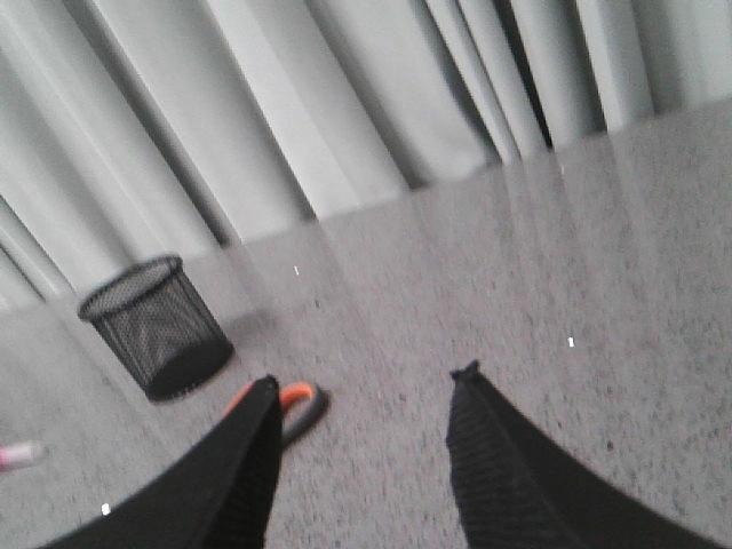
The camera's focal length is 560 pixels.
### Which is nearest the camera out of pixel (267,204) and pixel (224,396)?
Between pixel (267,204) and pixel (224,396), the one closer to the camera is pixel (224,396).

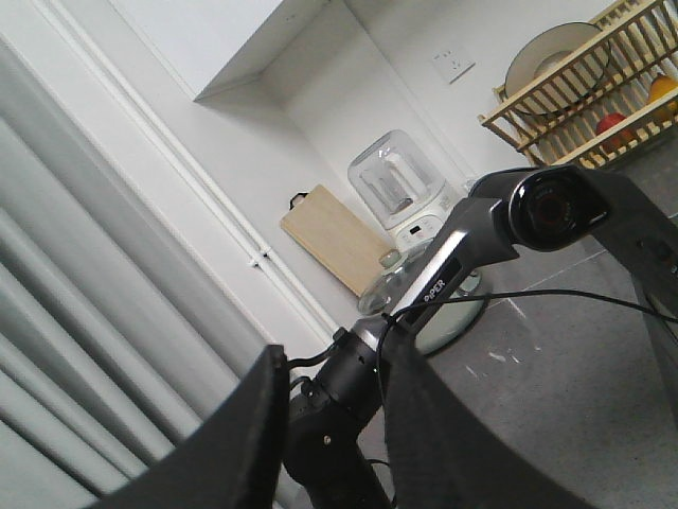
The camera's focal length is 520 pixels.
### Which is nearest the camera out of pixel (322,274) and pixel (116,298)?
Between pixel (322,274) and pixel (116,298), the one closer to the camera is pixel (116,298).

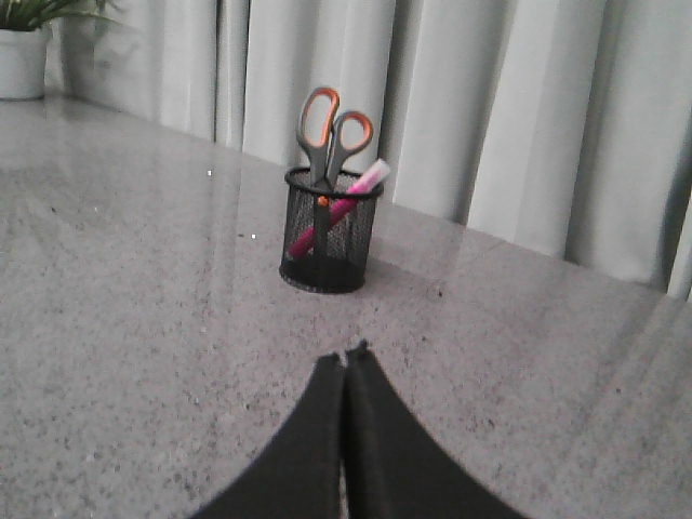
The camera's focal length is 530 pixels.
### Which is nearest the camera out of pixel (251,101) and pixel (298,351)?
Between pixel (251,101) and pixel (298,351), the one closer to the camera is pixel (298,351).

